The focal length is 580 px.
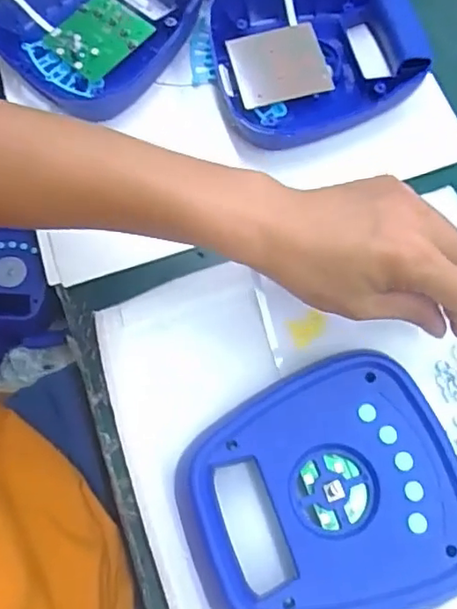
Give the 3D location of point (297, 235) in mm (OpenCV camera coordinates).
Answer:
(42, -41, 339)

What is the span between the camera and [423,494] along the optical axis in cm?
34.4

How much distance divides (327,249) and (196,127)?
289mm

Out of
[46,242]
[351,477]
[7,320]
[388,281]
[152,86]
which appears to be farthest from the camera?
[7,320]

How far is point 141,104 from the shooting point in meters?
0.552

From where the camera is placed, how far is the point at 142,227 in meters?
0.385

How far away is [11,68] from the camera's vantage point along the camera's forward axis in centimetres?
54.8

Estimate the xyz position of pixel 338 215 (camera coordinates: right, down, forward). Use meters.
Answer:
(0.067, -0.053, 0.343)

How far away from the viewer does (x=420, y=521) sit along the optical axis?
0.338 meters

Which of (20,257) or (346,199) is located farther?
(20,257)

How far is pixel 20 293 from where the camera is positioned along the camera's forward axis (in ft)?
3.019

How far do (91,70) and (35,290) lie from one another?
1.546 ft

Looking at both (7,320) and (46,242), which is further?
(7,320)

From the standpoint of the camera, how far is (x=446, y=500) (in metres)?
0.343

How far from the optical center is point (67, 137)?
374 millimetres

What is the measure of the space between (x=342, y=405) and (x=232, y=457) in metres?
0.078

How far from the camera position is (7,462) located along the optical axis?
1.697ft

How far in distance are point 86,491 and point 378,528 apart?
30.1 cm

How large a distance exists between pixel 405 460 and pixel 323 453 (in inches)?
2.00

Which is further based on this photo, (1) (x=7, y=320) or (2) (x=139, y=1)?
(1) (x=7, y=320)

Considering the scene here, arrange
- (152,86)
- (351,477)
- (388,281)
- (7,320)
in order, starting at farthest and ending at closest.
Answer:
(7,320) > (152,86) > (351,477) > (388,281)

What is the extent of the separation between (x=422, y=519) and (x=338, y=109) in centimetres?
34.3

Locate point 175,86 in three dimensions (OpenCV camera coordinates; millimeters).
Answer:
(-48, -202, 540)
